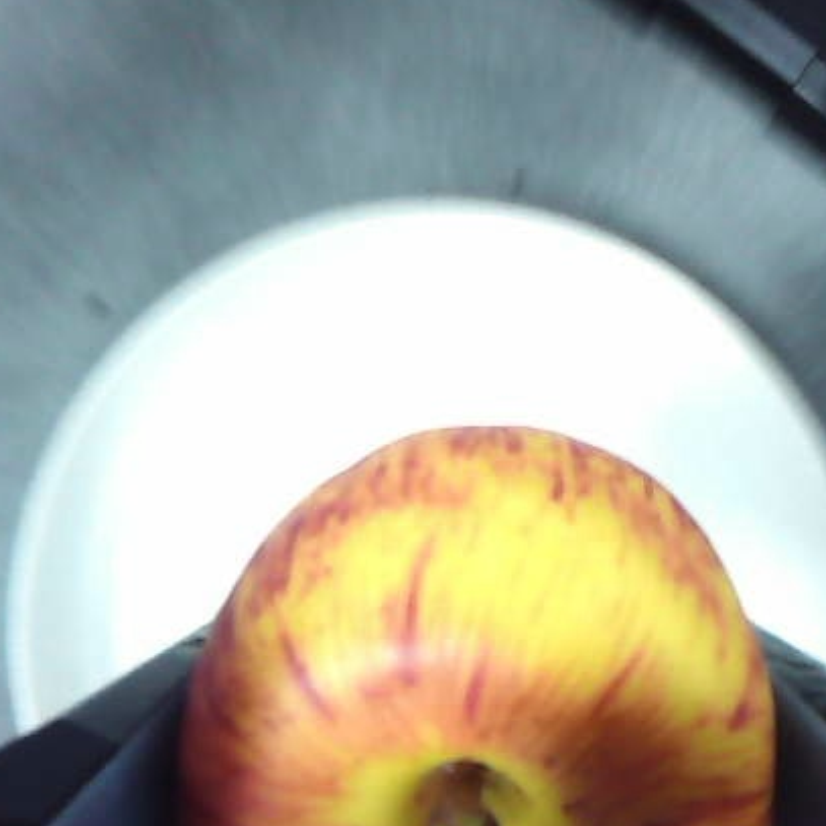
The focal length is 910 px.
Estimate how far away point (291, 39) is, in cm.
26.0
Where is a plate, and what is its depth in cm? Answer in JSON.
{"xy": [362, 327], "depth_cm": 23.9}
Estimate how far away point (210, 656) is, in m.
0.096
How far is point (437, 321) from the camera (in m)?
0.238
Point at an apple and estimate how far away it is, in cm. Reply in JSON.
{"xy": [484, 662], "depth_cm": 8.2}
